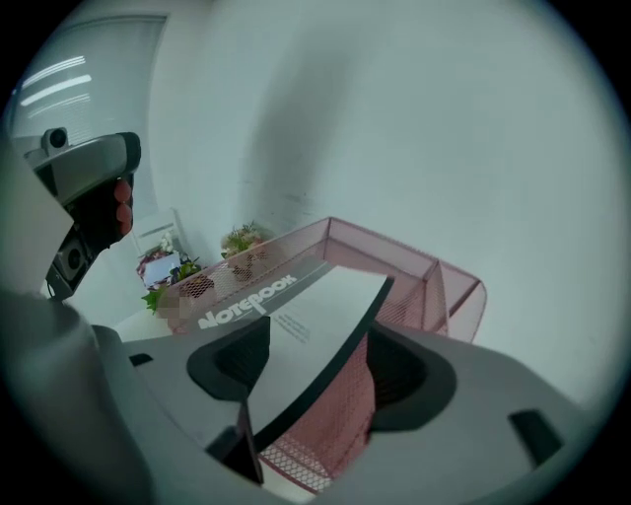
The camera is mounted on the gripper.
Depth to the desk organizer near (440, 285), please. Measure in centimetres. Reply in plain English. The camera sees the desk organizer near (440, 285) at a depth of 17.3 cm.
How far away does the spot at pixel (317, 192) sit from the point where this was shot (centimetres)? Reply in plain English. The estimated depth of the spot at pixel (317, 192) from the camera is 31.2 cm.
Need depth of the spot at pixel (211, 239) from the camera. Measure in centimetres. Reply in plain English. The spot at pixel (211, 239) lies at roughly 65.3 cm from the camera.
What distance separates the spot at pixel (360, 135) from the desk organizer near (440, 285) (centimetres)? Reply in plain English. From the spot at pixel (360, 135) to the desk organizer near (440, 285) it is 27.4 cm.
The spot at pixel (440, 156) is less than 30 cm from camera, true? Yes
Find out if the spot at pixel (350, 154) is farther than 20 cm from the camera Yes
